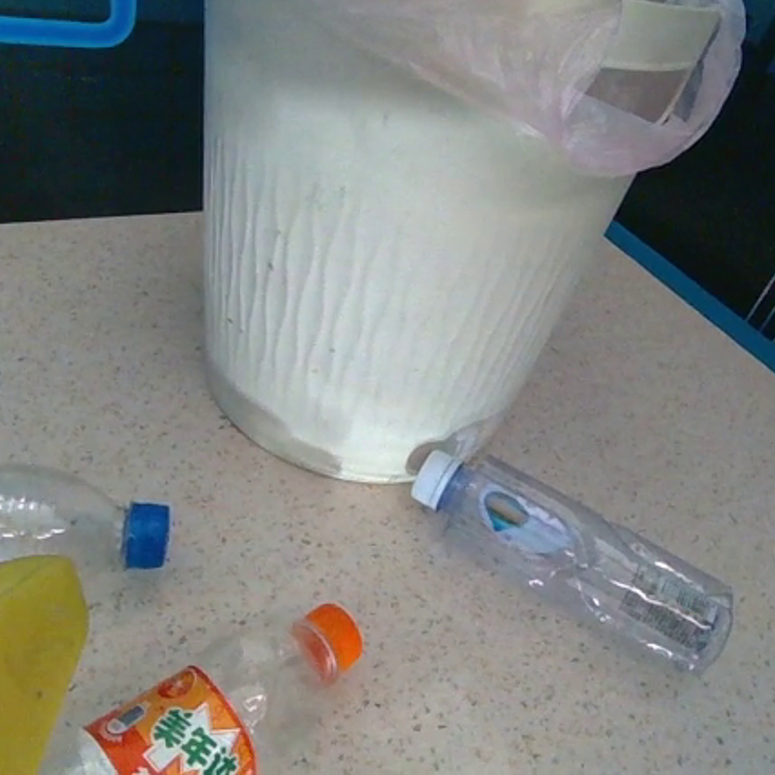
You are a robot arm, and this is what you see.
Question: how far in front of the tool tip is the orange-labelled bottle at (186, 721), along the approach
Answer in a sentence.
Answer: Depth-wise, along the approach, the orange-labelled bottle at (186, 721) lies in front of the fingers by 0.094 m.

Question: Which way in the onboard image, up or down, gets the tool pointing at the orange-labelled bottle at (186, 721)? Answer in a sentence.
Answer: In the camera picture, the vertical way to aim at the orange-labelled bottle at (186, 721) is down.

Question: How far should the hand move laterally to line up with the orange-labelled bottle at (186, 721)? Answer in a sentence.
Answer: The left/right gap between the gripper fingers and the orange-labelled bottle at (186, 721) measures 0.088 m left.

